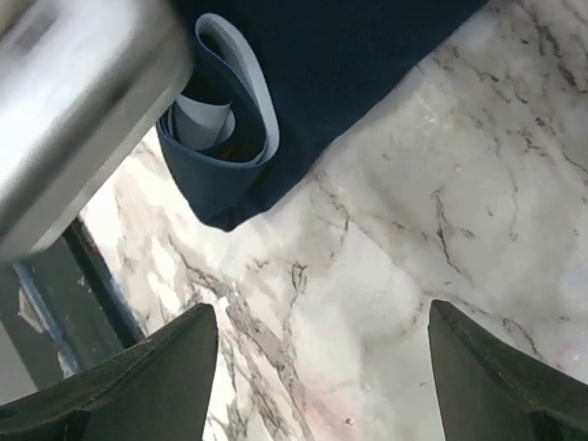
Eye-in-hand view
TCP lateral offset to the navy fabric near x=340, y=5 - Right: 6 mm.
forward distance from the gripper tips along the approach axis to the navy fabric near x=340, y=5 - 85 mm.
